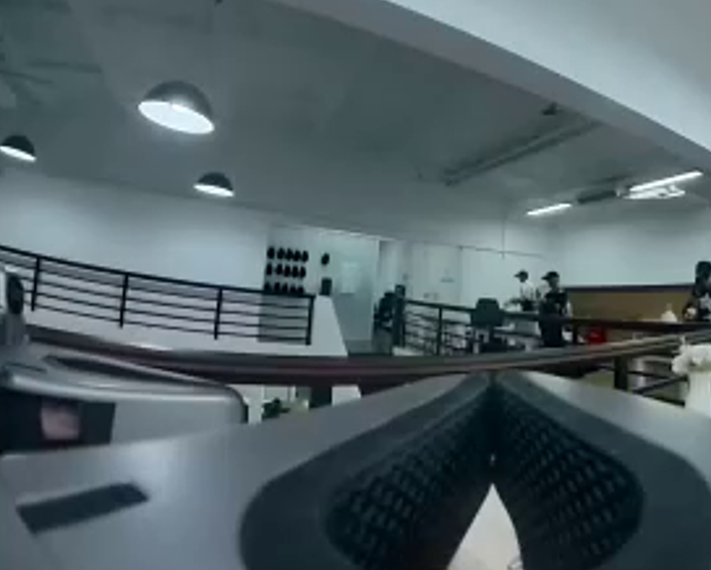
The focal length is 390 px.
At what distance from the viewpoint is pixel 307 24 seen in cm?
322.7

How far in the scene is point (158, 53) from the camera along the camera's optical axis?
12.941 ft

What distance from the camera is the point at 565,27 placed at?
133.7cm

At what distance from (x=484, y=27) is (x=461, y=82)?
2.883m

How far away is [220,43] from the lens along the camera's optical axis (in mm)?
3671

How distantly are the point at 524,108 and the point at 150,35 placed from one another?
4.290 m

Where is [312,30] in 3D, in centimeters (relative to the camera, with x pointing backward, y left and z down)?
(-329.8, 54.3, -230.1)

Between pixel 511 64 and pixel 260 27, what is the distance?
2972mm

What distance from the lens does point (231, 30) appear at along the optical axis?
3.427 m

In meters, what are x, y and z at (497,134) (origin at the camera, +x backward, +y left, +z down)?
(-4.944, -1.910, -2.060)

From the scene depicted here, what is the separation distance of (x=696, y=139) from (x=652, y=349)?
133.5 centimetres

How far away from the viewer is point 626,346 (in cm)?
152.7

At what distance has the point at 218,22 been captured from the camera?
10.904 ft

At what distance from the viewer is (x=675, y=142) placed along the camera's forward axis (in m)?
1.682

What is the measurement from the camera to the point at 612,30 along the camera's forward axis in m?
1.438

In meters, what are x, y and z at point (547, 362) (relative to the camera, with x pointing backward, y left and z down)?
(-1.373, -0.684, 0.315)
